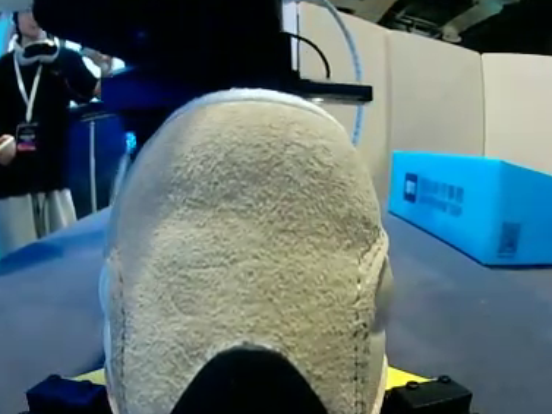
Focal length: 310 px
Need depth of the spot at pixel (x=346, y=303) from the camera. Tell me briefly.
=> Approximately 6.5 centimetres.
The spot at pixel (x=338, y=351) or the spot at pixel (x=396, y=72): which one is nearer the camera? Tell me briefly.
=> The spot at pixel (x=338, y=351), I think.
What distance separates the spot at pixel (x=346, y=303) from the spot at pixel (x=131, y=332)? Tell me briefly.
=> Around 5.0 centimetres, point to point.
Quick one: the spot at pixel (x=283, y=357) or the spot at pixel (x=289, y=78), which is farther out from the camera? Tell me briefly.
=> The spot at pixel (x=289, y=78), I'd say.
Q: distance between the spot at pixel (x=283, y=357) and the spot at pixel (x=338, y=351)? Tell me briefly.
=> Close to 1.3 centimetres.
Can you estimate how far the spot at pixel (x=396, y=72) is from the spot at pixel (x=289, y=78)? Tell me briefly.
=> I'd say 214.5 centimetres.
